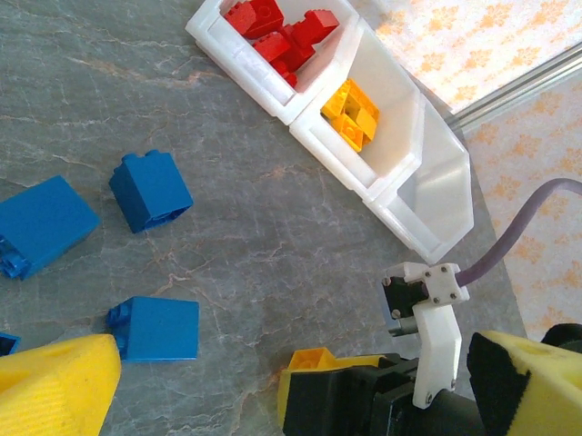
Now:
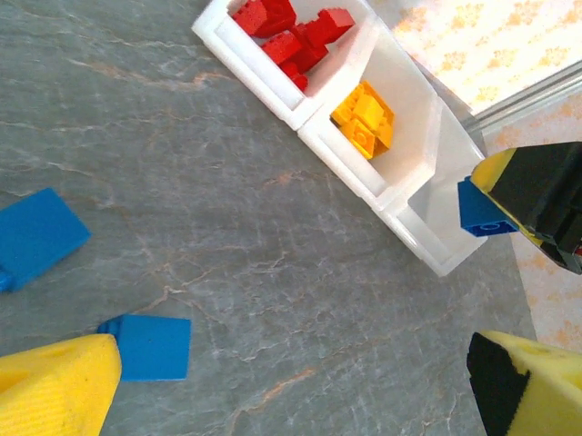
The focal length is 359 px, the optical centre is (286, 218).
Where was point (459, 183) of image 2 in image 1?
moved
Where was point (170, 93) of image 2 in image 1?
[166, 90]
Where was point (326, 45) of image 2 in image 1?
[313, 45]
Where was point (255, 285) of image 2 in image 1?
[256, 273]
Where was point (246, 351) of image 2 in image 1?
[250, 336]
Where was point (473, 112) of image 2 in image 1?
[453, 111]
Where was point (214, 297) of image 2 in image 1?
[217, 284]
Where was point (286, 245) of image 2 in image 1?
[284, 235]
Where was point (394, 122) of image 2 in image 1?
[379, 118]
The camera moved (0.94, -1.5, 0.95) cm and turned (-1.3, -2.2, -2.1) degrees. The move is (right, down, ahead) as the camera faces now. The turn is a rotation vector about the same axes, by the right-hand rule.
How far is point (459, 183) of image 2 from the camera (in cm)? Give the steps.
Same point in image 1: it moved, so can't triangulate
Depth ≈ 27.3 cm
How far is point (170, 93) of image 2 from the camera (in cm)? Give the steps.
Same point in image 1: (166, 90)
Lens distortion: small
Without the rotation = (166, 90) rotated by (1.3, 2.2, 2.1) degrees = (185, 78)
Shift in x = 185 - 170 = 15 px
Pixels from centre = 185 - 286 = -101 px
Depth = (focal length · move right - pixels from centre · move ahead) / shift = (359 · 0.94 - (-101) · 0.95) / 15 = (337.46 - (-95.95)) / 15 = 433.41 / 15 = 28.9 cm
